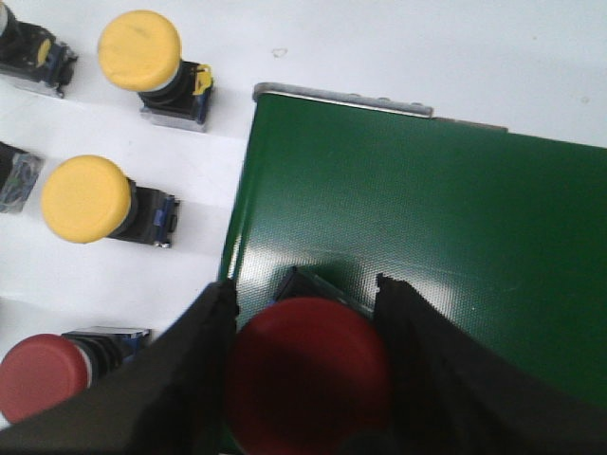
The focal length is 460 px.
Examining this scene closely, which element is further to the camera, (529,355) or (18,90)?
(18,90)

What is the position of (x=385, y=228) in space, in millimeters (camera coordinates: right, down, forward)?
(35, 10, 199)

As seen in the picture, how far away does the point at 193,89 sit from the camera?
24.7cm

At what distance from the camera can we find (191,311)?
10.2cm

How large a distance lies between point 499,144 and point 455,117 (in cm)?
7.8

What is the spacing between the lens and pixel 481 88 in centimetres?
27.7

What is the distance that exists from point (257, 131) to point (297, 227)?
4.8 cm

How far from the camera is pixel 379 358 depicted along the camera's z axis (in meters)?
0.105

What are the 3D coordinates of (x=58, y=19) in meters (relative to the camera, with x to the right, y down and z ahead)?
(-0.157, -0.119, 0.298)

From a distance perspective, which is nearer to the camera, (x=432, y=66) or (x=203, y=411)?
(x=203, y=411)

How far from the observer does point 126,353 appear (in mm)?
238

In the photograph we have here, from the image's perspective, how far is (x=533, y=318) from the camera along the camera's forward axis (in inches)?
7.48

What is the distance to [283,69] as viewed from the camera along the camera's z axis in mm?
285

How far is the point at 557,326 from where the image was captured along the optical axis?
189 millimetres

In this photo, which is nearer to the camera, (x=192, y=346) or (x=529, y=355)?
(x=192, y=346)

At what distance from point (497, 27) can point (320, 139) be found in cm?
15.5

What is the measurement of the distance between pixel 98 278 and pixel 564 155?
0.249 m

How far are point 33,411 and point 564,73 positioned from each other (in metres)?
0.320

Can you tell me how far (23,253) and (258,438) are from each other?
0.234 m

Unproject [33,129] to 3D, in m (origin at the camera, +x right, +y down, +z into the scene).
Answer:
(-0.165, -0.047, 0.287)

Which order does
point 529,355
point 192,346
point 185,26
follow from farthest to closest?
point 185,26
point 529,355
point 192,346

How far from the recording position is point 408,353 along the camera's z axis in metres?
0.098

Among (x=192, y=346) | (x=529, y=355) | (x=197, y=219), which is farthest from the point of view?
(x=197, y=219)
